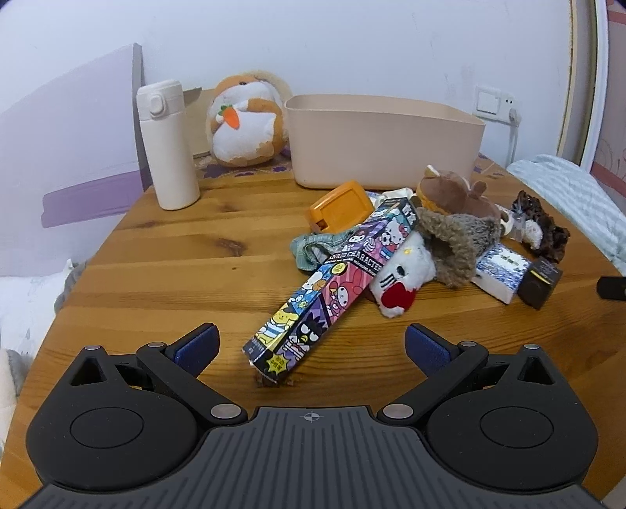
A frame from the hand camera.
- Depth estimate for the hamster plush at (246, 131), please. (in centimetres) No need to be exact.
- Approximately 43 cm.
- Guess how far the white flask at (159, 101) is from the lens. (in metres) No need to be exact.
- Somewhere near 0.28 m.
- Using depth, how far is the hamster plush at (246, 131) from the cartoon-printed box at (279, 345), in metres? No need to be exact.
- They're about 0.38 m apart.
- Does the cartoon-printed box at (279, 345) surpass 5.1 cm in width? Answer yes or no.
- No.
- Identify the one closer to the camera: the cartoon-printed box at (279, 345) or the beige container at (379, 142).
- Pretty sure it's the cartoon-printed box.
